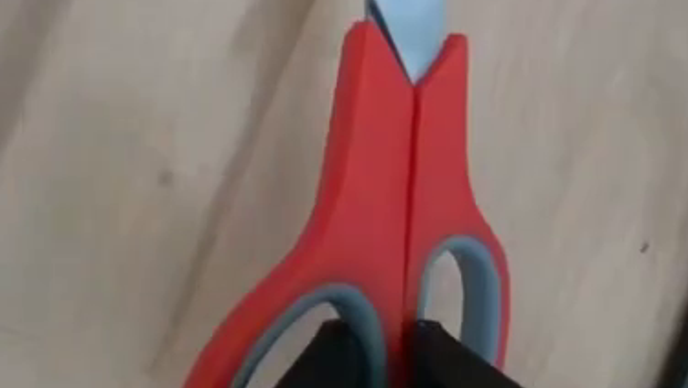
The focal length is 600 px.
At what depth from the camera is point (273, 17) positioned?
14.3 centimetres

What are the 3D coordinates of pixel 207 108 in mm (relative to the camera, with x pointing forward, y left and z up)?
(138, 32, 20)

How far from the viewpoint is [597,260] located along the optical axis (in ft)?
0.566

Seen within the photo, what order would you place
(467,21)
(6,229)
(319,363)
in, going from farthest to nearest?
(467,21) > (6,229) > (319,363)

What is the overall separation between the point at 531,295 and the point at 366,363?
0.090 meters

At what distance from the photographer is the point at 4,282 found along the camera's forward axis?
0.412 ft

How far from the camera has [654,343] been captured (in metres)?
0.180

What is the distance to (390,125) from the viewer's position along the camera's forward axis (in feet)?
0.320

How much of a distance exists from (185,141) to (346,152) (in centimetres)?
5.8

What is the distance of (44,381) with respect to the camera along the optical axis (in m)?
0.128

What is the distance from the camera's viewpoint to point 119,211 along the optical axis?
13.3 cm

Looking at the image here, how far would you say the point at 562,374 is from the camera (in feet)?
0.559

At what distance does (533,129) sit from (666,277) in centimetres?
6.4

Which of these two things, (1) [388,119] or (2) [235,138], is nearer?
(1) [388,119]

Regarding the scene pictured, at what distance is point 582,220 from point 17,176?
14.6 cm

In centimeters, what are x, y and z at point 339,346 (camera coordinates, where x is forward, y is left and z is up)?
(8.9, 0.1, -2.3)

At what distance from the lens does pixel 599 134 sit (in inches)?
6.74

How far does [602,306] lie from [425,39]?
111 mm

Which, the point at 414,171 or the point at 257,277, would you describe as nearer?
the point at 414,171

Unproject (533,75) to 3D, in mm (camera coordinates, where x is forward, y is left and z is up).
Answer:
(164, -51, 31)

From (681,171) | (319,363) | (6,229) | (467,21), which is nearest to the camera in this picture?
(319,363)

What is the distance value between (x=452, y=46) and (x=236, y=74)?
5.7 centimetres
